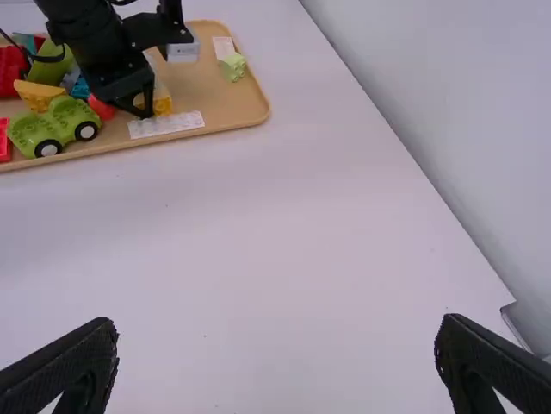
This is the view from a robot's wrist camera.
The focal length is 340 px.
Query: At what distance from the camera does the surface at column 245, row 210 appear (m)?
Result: approximately 0.401 metres
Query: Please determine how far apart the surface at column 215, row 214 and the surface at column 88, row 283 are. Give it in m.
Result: approximately 0.147 metres
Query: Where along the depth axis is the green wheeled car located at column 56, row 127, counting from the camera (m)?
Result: approximately 0.398 metres
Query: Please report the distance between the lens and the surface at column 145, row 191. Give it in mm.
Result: approximately 398 millimetres
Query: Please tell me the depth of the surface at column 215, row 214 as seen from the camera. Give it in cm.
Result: approximately 39.2 centimetres
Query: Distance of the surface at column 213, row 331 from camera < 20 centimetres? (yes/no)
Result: no
